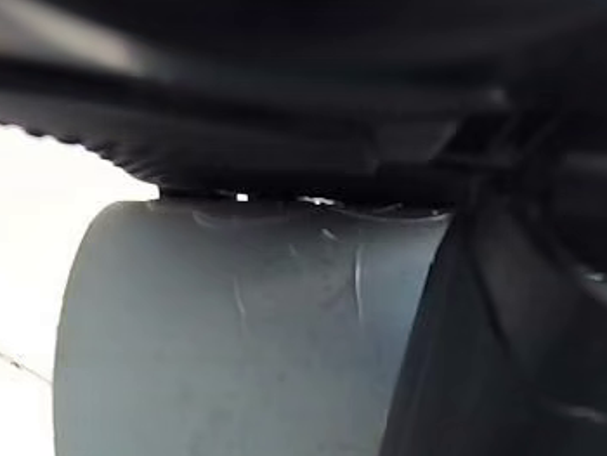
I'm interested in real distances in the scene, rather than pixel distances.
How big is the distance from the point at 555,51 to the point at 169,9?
0.036 metres

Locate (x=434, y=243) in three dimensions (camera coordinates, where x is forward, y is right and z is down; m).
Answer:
(0.075, 0.019, 0.002)

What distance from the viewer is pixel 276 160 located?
0.071 m

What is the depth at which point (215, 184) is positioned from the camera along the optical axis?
3.37 inches

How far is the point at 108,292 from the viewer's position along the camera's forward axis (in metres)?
0.080

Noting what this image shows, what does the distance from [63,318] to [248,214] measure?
0.100 feet

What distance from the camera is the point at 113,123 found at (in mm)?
66

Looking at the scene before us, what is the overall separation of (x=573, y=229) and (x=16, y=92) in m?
0.060

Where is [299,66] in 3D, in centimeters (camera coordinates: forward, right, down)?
(5.4, 0.0, -1.5)

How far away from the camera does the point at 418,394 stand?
0.205 ft

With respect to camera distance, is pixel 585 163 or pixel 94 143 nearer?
pixel 585 163

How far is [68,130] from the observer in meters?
0.070

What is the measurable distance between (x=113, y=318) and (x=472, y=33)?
0.060m

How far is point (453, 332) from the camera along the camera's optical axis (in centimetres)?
5.9

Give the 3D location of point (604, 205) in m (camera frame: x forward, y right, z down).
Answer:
(0.052, 0.031, -0.003)

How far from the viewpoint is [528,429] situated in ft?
0.169

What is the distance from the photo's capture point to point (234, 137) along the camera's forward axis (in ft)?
0.212

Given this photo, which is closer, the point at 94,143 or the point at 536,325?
the point at 536,325

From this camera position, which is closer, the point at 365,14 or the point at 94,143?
the point at 365,14

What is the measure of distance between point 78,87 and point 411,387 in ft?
0.164
